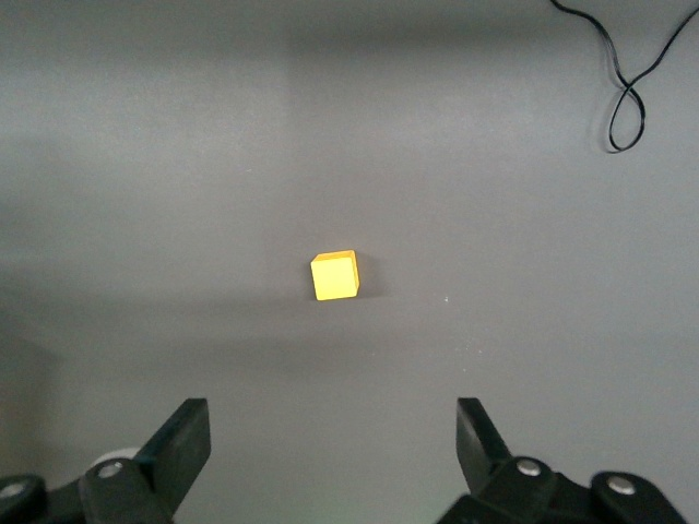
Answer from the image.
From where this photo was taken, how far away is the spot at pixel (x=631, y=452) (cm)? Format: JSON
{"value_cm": 59.0}
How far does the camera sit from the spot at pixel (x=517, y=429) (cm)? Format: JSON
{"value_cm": 59.6}
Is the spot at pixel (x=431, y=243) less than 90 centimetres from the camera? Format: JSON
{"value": true}
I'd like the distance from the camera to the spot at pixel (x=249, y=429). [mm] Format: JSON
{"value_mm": 630}
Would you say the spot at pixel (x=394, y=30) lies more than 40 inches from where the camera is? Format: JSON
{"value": false}
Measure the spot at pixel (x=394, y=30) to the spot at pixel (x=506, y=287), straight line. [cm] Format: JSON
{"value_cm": 35.0}
